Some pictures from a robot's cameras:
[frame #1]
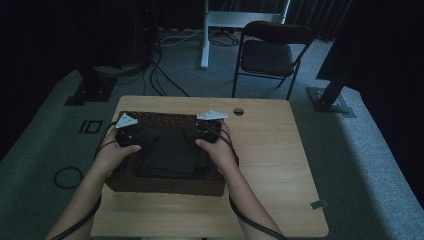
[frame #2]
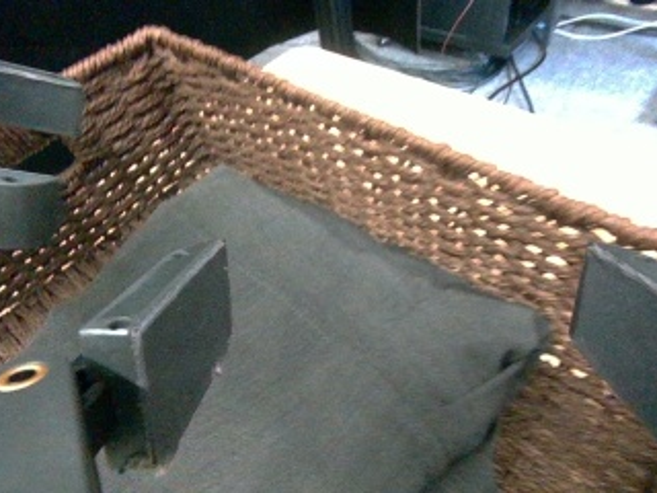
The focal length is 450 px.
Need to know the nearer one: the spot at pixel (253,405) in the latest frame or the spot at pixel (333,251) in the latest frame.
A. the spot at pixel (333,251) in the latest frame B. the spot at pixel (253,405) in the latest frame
B
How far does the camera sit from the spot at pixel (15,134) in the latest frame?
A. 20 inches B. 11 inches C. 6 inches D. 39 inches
B
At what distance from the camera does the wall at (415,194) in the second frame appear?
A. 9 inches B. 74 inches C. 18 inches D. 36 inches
A
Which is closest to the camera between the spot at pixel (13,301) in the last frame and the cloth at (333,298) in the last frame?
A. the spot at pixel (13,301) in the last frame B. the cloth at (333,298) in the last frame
B
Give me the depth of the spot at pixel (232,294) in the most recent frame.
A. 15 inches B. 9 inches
B
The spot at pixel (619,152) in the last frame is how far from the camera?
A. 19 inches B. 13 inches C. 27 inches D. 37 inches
B
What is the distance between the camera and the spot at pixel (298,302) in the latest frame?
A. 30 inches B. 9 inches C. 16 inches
B
